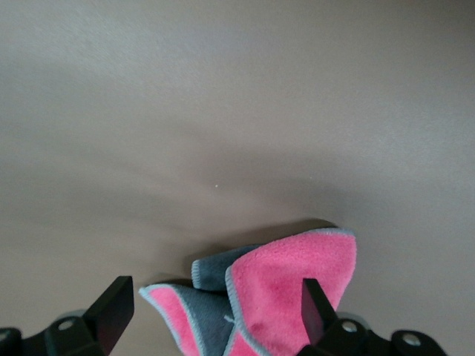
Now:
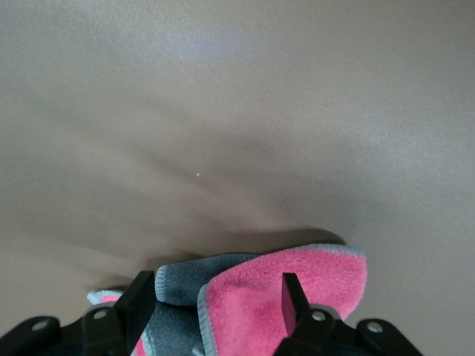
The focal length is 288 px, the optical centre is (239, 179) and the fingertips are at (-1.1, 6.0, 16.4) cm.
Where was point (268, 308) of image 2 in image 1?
[281, 283]
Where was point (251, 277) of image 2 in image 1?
[264, 256]
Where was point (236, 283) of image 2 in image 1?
[253, 261]
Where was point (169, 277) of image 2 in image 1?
[202, 267]
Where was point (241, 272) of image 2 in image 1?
[257, 253]
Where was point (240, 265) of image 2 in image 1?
[256, 249]
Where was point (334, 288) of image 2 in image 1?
[330, 261]
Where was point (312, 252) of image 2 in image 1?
[311, 235]
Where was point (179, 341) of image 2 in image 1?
[215, 316]
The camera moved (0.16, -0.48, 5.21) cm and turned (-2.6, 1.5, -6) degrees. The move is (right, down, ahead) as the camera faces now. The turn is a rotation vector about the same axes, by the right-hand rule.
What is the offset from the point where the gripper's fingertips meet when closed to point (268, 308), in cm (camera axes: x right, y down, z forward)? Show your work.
Match in image 1: (281, 283)
Lens distortion: small
Corrected for the turn = (281, 283) rotated by (2.6, -1.5, 6) degrees = (263, 272)
Disparity in y = 272 - 308 = -36 px
Pixels from centre = 272 - 179 = 93 px
Depth = (focal length · move down - pixels from centre · move ahead) / disparity = (288 · (-0.48) - 93 · 5.21) / (-36) = (-138.24 - 484.53) / (-36) = -622.77 / (-36) = 17.3 cm
Right of the camera ≈ 1.7 cm
Down from the camera ≈ 7.9 cm
Offset = (right, down, depth) - fingertips = (1.7, 7.9, 17.3) - (-1.1, 6.0, 16.4) = (2.8, 1.9, 0.9) cm
Between the fingers? no
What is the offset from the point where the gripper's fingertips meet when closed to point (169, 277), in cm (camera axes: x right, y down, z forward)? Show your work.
Match in image 1: (202, 267)
Lens distortion: small
Corrected for the turn = (202, 267) rotated by (2.6, -1.5, 6) degrees = (187, 249)
Disparity in y = 249 - 277 = -28 px
Pixels from centre = 249 - 179 = 70 px
Depth = (focal length · move down - pixels from centre · move ahead) / disparity = (288 · (-0.48) - 70 · 5.21) / (-28) = (-138.24 - 364.7) / (-28) = -502.94 / (-28) = 18.0 cm
Right of the camera = (x - centre x) · depth / focal length = (169 - 239) · 18.0 / 288 = -4.4 cm
Down from the camera = (y - centre y) · depth / focal length = (277 - 179) · 18.0 / 288 = 6.1 cm
Offset = (right, down, depth) - fingertips = (-4.4, 6.1, 18.0) - (-1.1, 6.0, 16.4) = (-3.3, 0.1, 1.6) cm
Between the fingers? no
